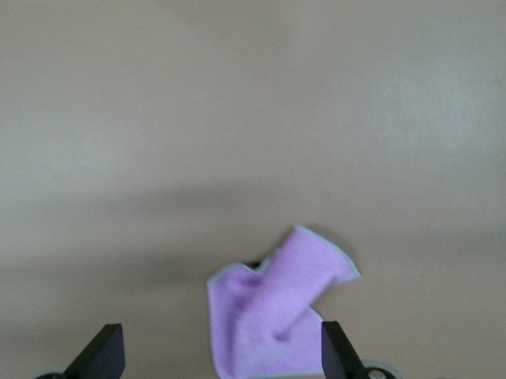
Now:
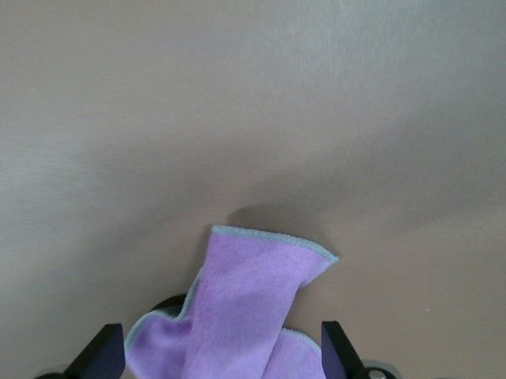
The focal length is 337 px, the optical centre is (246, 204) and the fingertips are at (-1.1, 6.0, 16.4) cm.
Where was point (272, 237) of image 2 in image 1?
[328, 243]
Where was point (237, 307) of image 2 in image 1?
[295, 273]
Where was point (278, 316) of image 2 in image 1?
[315, 289]
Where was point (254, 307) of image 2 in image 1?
[304, 278]
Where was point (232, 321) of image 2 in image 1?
[289, 280]
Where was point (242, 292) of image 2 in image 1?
[301, 267]
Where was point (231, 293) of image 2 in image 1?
[294, 264]
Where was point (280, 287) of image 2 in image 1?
[323, 273]
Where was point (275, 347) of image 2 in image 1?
[303, 313]
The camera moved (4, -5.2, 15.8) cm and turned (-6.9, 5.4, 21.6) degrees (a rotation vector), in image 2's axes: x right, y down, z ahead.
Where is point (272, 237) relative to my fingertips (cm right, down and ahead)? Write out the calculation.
Same point in image 1: (328, 243)
Lens distortion: small
Corrected for the turn = (328, 243) rotated by (6.9, -5.4, -21.6) degrees = (296, 176)
Shift in y = 176 − 237 = -61 px
Pixels from centre = 176 − 204 = -28 px
Depth = (focal length × move down − pixels from centre × move ahead) ÷ shift = (337 × (-5.2) − (-28) × 15.8) ÷ (-61) = (-1752.4 − (-442.4)) ÷ (-61) = -1310 ÷ (-61) = 21.5 cm
Right of the camera = (x − centre x) × depth ÷ focal length = (272 − 246) × 21.5 ÷ 337 = 1.7 cm
Down from the camera = (y − centre y) × depth ÷ focal length = (237 − 204) × 21.5 ÷ 337 = 2.1 cm
Offset = (right, down, depth) − fingertips = (1.7, 2.1, 21.5) − (-1.1, 6.0, 16.4) = (2.8, -3.9, 5.1) cm
If I closed now, would that point be between the fingertips? no
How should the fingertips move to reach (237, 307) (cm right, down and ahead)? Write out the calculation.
Same point in image 1: (295, 273)
Lens distortion: small
Corrected for the turn = (295, 273) rotated by (6.9, -5.4, -21.6) degrees = (277, 216)
Shift in y = 216 − 307 = -91 px
Pixels from centre = 216 − 204 = 12 px
Depth = (focal length × move down − pixels from centre × move ahead) ÷ shift = (337 × (-5.2) − 12 × 15.8) ÷ (-91) = (-1752.4 − 189.6) ÷ (-91) = -1942 ÷ (-91) = 21.3 cm
Right of the camera = (x − centre x) × depth ÷ focal length = (237 − 246) × 21.3 ÷ 337 = -0.6 cm
Down from the camera = (y − centre y) × depth ÷ focal length = (307 − 204) × 21.3 ÷ 337 = 6.5 cm
Offset = (right, down, depth) − fingertips = (-0.6, 6.5, 21.3) − (-1.1, 6.0, 16.4) = (0.5, 0.5, 4.9) cm
If I closed now, would that point be between the fingertips? no
